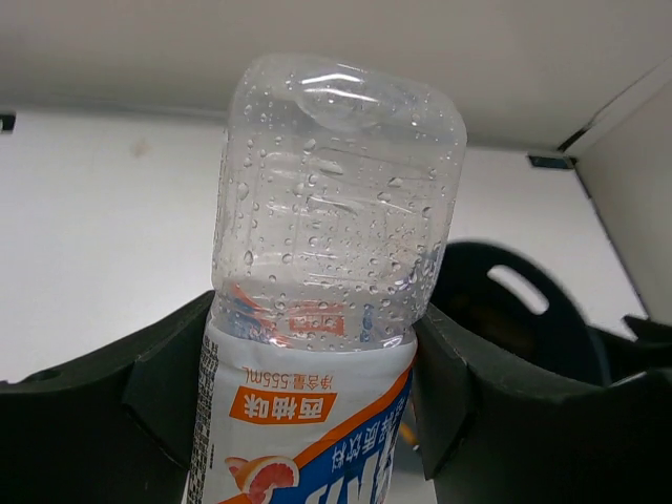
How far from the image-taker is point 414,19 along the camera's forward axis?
0.568 metres

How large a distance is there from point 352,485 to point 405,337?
0.041m

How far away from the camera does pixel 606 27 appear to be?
632mm

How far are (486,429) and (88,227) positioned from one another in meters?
0.548

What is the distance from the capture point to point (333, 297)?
0.376 ft

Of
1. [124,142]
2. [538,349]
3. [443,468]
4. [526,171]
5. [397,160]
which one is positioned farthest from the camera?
[526,171]

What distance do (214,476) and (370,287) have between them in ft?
0.206

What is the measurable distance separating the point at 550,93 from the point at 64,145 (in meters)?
0.800

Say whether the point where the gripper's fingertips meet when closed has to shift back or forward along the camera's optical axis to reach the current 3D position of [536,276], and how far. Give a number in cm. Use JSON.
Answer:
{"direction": "forward", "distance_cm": 21.0}

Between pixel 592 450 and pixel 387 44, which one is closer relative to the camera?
pixel 592 450

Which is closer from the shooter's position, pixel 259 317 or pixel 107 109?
pixel 259 317

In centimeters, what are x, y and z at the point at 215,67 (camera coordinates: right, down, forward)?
(-16.0, -26.9, 58.6)

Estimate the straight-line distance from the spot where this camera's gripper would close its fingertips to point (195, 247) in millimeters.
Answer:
422

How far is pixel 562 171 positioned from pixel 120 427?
95.1 cm

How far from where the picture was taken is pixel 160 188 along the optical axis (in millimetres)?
558

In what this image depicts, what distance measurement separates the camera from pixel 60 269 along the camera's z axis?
475 mm

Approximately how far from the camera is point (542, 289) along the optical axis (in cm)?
36.2

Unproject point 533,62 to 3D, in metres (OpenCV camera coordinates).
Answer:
(0.339, -0.319, 0.672)

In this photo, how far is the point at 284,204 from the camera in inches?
4.55

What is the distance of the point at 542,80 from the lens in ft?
2.331

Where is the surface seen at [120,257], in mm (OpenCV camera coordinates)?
(-254, 2, 501)

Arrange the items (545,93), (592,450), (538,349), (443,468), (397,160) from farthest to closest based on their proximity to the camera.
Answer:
(545,93) → (538,349) → (397,160) → (443,468) → (592,450)

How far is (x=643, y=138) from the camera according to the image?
801 millimetres

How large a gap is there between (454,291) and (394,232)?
0.297m

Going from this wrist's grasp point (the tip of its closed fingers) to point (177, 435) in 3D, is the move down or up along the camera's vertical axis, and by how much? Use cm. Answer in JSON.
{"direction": "down", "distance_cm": 2.8}

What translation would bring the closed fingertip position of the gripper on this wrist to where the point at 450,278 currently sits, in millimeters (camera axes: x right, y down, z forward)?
(119, 4, 231)

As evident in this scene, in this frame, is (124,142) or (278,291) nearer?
(278,291)
